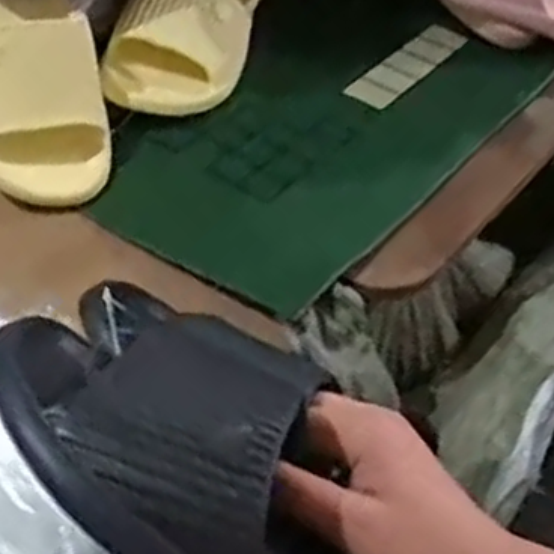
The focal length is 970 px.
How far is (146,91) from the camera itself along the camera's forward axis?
0.76 metres

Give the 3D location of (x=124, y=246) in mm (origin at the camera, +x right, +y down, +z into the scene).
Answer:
(-107, -22, 685)

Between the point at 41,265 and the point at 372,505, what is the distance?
34.9 cm

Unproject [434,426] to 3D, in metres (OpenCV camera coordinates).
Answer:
(0.117, 0.110, 0.732)

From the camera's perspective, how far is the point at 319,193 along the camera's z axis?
0.76 m

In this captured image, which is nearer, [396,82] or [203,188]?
[203,188]

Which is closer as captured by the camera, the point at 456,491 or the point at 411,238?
the point at 456,491

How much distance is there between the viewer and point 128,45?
29.62 inches

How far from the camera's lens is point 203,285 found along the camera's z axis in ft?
2.16

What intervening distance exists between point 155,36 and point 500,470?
0.41 metres

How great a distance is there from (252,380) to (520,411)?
305 millimetres

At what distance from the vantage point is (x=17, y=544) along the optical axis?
20.01 inches

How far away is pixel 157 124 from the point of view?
2.423 ft

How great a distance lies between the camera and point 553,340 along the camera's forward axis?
2.484 ft

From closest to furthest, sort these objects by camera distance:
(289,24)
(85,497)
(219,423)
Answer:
(85,497), (219,423), (289,24)

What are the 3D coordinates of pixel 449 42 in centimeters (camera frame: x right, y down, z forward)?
(16.4, -22.2, 90.6)

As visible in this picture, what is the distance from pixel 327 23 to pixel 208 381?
1.890 ft

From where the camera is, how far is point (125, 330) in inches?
19.84

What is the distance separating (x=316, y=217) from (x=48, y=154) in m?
0.21

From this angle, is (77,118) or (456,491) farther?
(77,118)

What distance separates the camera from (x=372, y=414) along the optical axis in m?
0.48

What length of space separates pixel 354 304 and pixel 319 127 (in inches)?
8.09

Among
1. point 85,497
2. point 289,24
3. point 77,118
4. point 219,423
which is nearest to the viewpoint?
point 85,497
